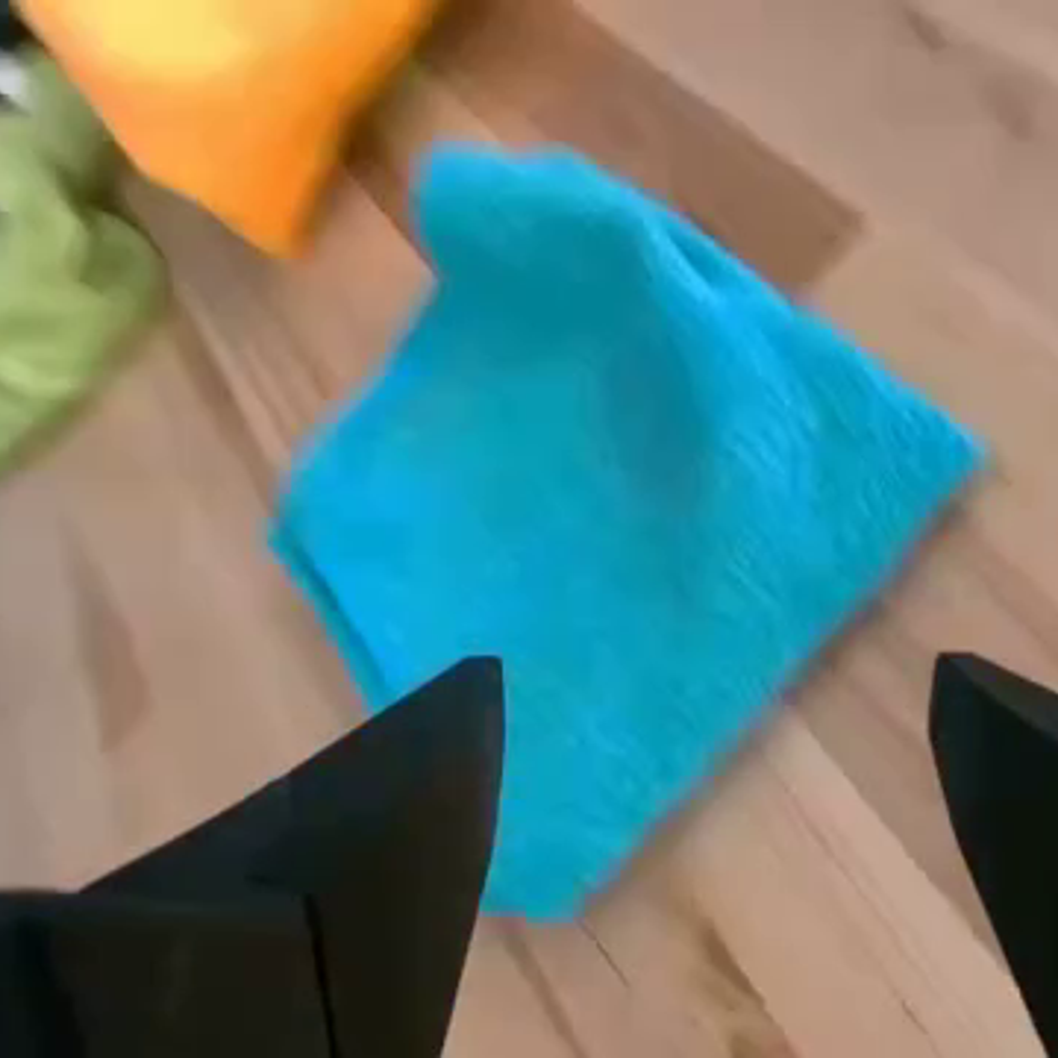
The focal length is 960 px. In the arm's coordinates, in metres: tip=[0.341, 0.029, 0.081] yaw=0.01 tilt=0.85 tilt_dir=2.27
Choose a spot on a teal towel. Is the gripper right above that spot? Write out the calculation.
Teal towel: at (621, 515)
Where the gripper would land: (978, 729)
Gap right in the picture ~ -0.075 m
Gap up in the picture ~ 0.052 m
Picture right, in the arm's axes = (cos(yaw), sin(yaw)) = (cos(0.01), sin(0.01)) = (1.000, 0.010)
Picture up, in the arm's axes = (-sin(yaw), cos(yaw)) = (-0.010, 1.000)
Move = gap right * picture right + gap up * picture up = -0.075 * (1.000, 0.010) + 0.052 * (-0.010, 1.000) = (-0.076, 0.051) m
New position = tip + move = (0.341, 0.029) + (-0.076, 0.051) = (0.265, 0.080) m
Length of the move = sqrt((-0.076)**2 + 0.051**2) = 0.092 m
Lined up (within 0.02 m)? 0.092 >= 0.02, so no
